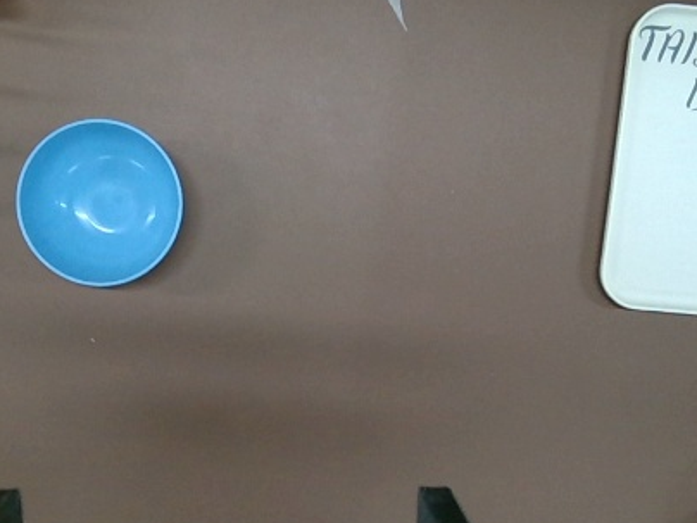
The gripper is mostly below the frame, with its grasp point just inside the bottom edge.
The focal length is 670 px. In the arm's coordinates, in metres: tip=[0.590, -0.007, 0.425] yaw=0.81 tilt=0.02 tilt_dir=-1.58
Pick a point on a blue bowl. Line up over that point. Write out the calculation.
Blue bowl: pixel (99, 189)
Going straight down, the gripper lands at: (261, 269)
Error right in the image ≈ -0.137 m
Error up in the image ≈ 0.074 m
Image right, in the arm's axes = (cos(yaw), sin(yaw)) = (cos(0.81), sin(0.81)) = (0.689, 0.724)
Image up, in the arm's axes = (-sin(yaw), cos(yaw)) = (-0.724, 0.689)
Move = error right · image right + error up · image up = -0.137 · (0.689, 0.724) + 0.074 · (-0.724, 0.689) = (-0.148, -0.048) m
New position = tip + move = (0.590, -0.007) + (-0.148, -0.048) = (0.442, -0.055) m
Length of the move = √((-0.148)² + (-0.048)²) = 0.156 m
Already lined up (within 0.02 m)? 0.156 ≥ 0.02, so no
